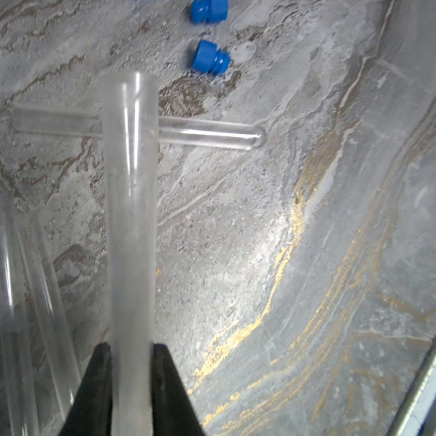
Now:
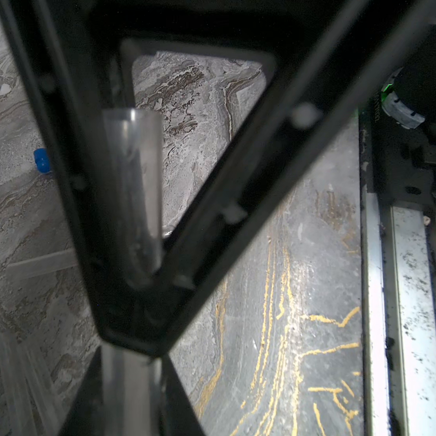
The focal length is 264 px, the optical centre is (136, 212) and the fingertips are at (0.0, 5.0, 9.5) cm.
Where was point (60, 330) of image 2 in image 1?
[74, 214]
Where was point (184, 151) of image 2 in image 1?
[308, 24]
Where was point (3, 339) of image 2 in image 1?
out of view
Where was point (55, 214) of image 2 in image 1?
[95, 53]
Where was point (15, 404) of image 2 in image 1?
[4, 281]
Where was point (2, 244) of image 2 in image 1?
[10, 71]
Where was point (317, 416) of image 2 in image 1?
[350, 396]
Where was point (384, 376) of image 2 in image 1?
out of view
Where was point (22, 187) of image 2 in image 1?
out of view
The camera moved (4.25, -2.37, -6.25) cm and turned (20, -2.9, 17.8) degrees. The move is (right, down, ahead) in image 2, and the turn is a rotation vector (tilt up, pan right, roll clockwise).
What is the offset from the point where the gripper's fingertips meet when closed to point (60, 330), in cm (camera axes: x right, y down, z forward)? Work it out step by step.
Match in image 1: (74, 214)
Lens distortion: small
Corrected for the turn = (74, 214) rotated by (-20, 2.9, -17.8) degrees = (102, 327)
Parallax in x = 102 - 60 = 42 px
Pixels from centre = 102 - 136 = -34 px
Depth = (focal length · move right - pixels from centre · move ahead) / parallax = (264 · 4.25 - (-34) · (-6.25)) / 42 = (1122 - 212.5) / 42 = 909.5 / 42 = 21.7 cm
Right of the camera ≈ -6.2 cm
Down from the camera ≈ 9.0 cm
Offset = (right, down, depth) - fingertips = (-6.2, 9.0, 21.7) - (0.0, 5.0, 9.5) = (-6.2, 4.0, 12.2) cm
If I closed now, would that point be between the fingertips? no
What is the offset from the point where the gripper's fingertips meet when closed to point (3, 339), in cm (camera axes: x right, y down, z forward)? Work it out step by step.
Match in image 1: out of view, so can't triangulate
Depth ≈ 21.7 cm
Right of the camera ≈ -10.9 cm
Down from the camera ≈ 9.8 cm
Offset = (right, down, depth) - fingertips = (-10.9, 9.8, 21.7) - (0.0, 5.0, 9.5) = (-10.9, 4.8, 12.2) cm
If I closed now, would that point be between the fingertips? no
